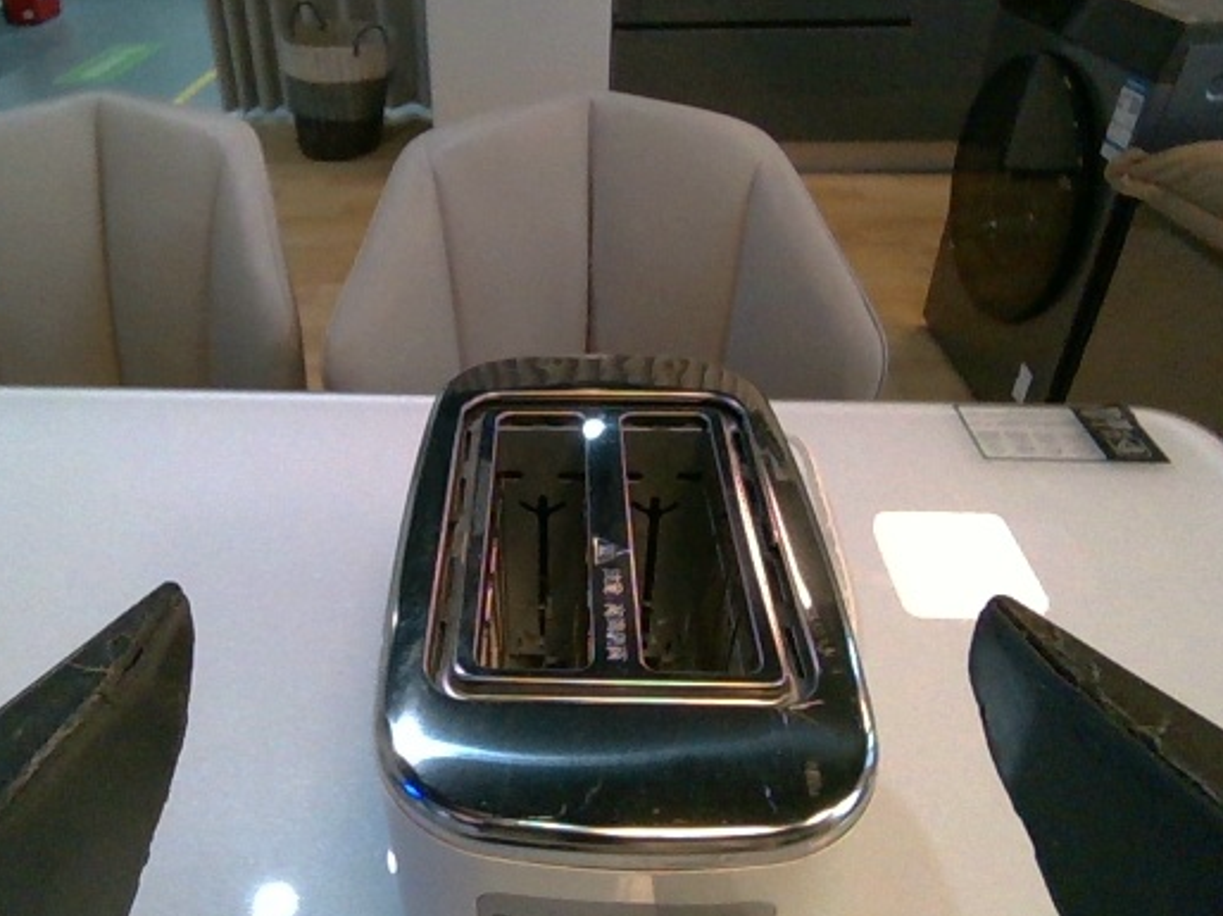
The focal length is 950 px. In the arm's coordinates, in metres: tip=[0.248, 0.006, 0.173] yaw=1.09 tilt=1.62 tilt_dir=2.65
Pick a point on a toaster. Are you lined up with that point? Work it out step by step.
Toaster: at (622, 783)
Going straight down, the gripper lands: below the image
Gap right in the image ≈ 0.021 m
Gap up in the image ≈ 0.108 m
Image right, in the arm's axes = (cos(yaw), sin(yaw)) = (cos(1.09), sin(1.09)) = (0.462, 0.887)
Image up, in the arm's axes = (-sin(yaw), cos(yaw)) = (-0.887, 0.462)
Move = gap right * image right + gap up * image up = 0.021 * (0.462, 0.887) + 0.108 * (-0.887, 0.462) = (-0.086, 0.069) m
Target = tip + move = (0.248, 0.006) + (-0.086, 0.069) = (0.162, 0.075) m
Length of the move = sqrt((-0.086)^2 + 0.069^2) = 0.110 m
Lined up (within 0.02 m)? 0.110 >= 0.02, so no
